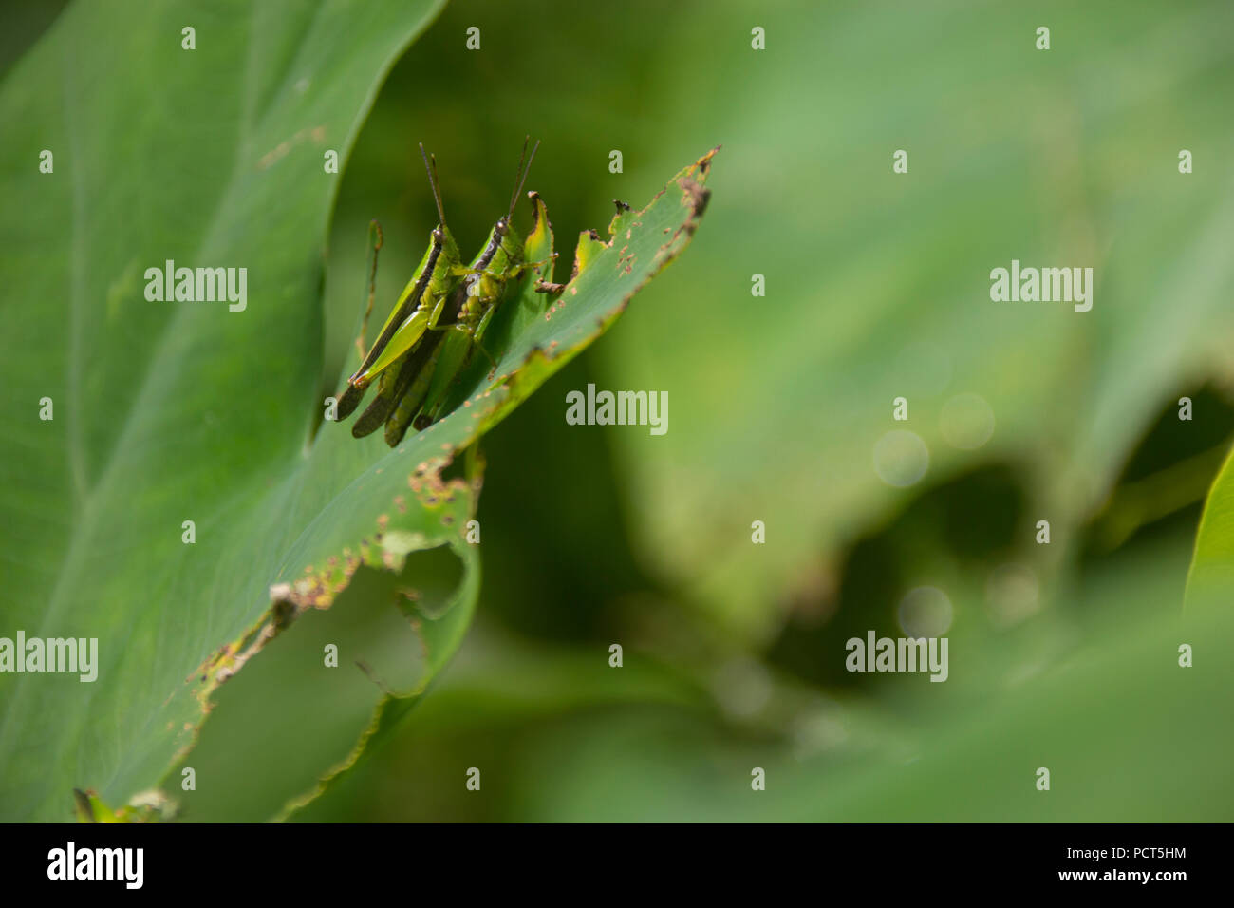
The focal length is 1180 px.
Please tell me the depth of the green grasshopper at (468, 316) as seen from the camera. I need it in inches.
4.6 in

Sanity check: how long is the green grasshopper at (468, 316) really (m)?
0.033 m

